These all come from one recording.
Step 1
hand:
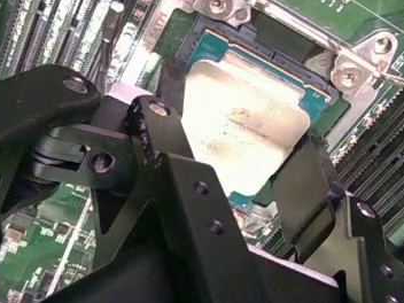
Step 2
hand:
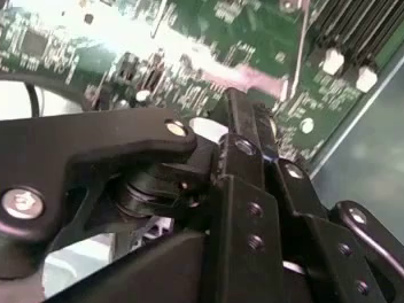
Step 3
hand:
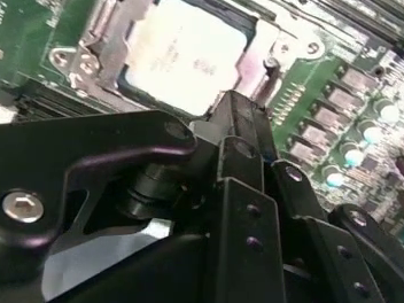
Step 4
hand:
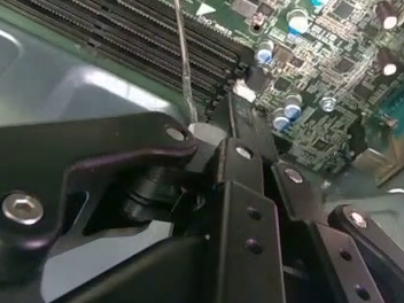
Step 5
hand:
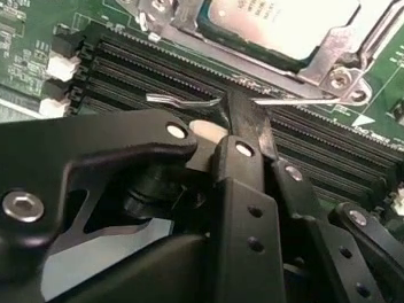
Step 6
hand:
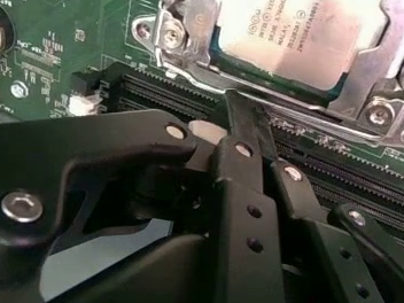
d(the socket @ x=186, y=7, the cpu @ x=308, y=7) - 0.04 m
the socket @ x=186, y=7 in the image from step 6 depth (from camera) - 0.14 m
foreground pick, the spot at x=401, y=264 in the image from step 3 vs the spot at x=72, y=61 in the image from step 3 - The spot at x=401, y=264 in the image from step 3
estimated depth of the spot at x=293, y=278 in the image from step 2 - 0.09 m
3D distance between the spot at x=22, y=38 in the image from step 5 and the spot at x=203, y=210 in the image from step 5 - 0.12 m
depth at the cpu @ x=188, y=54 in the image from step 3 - 0.19 m
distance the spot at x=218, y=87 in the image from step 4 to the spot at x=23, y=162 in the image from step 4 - 0.15 m
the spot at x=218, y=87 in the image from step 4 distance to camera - 0.22 m
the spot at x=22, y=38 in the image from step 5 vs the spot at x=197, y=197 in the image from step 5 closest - The spot at x=197, y=197 in the image from step 5
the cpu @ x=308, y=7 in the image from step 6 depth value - 0.13 m
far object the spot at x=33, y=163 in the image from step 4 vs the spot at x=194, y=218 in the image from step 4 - The spot at x=194, y=218 in the image from step 4
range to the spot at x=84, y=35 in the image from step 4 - 0.21 m
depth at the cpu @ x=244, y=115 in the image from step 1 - 0.14 m
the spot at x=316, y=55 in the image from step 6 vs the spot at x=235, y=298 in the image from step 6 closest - The spot at x=235, y=298 in the image from step 6
